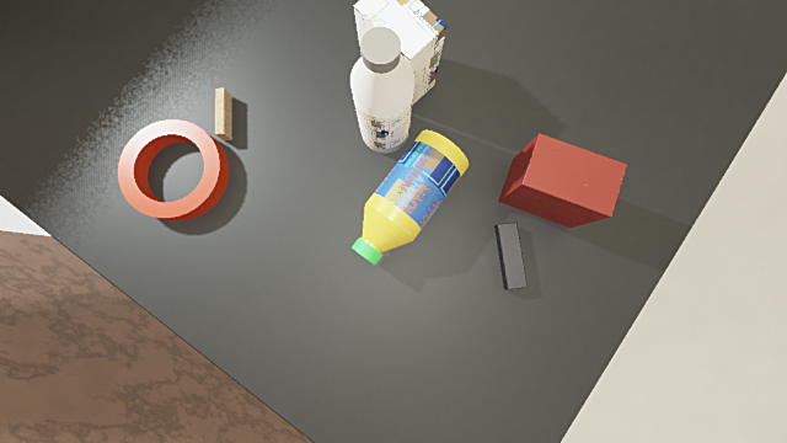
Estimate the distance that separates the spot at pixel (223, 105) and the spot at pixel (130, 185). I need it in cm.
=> 12.9
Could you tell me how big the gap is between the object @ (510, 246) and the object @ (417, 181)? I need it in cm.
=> 6.3
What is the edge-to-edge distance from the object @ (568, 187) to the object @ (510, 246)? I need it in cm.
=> 1.8
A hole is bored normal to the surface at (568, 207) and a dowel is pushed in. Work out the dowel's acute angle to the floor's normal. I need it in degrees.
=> 89
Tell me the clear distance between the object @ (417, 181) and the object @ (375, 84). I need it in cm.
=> 1.3
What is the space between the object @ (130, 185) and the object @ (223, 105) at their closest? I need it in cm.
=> 0.6
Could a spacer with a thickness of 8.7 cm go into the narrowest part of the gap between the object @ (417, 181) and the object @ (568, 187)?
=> No
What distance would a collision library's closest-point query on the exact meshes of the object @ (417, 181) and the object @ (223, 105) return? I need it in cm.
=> 17.7
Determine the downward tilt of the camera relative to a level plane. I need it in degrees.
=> 82
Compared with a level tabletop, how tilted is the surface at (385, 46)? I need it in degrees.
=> 0
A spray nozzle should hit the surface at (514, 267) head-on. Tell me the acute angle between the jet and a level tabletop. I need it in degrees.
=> 90
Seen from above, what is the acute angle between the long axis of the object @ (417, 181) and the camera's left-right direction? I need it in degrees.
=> 53
